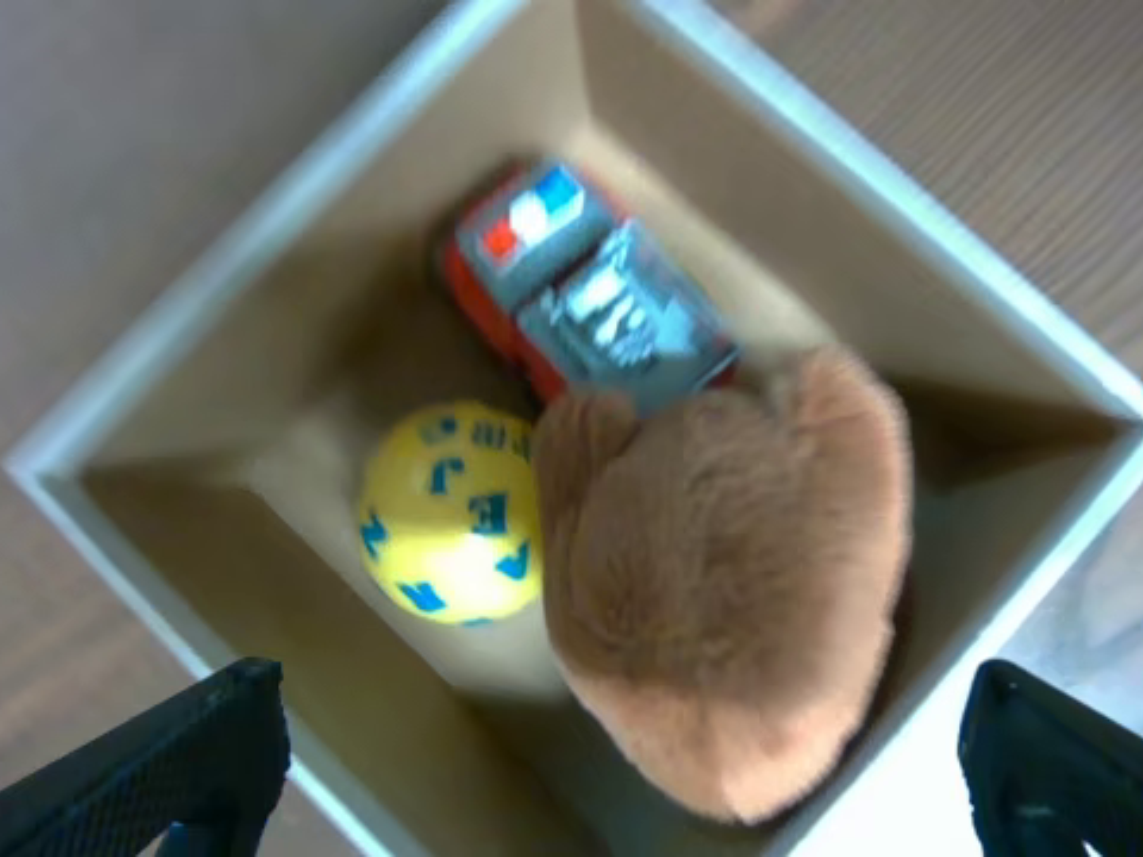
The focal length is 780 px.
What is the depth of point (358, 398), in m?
0.274
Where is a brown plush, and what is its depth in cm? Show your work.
Pixel: (727, 503)
Edges: (543, 599), (897, 579)
Span in the image = sqrt((897 - 543)^2 + (599 - 579)^2) = 355 px
Actual span: about 7.3 cm
Depth = focal length * actual span / span in the image = 780 * 7.3 / 355 = 16.0 cm
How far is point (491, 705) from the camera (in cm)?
26.2
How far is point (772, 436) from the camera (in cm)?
15.8
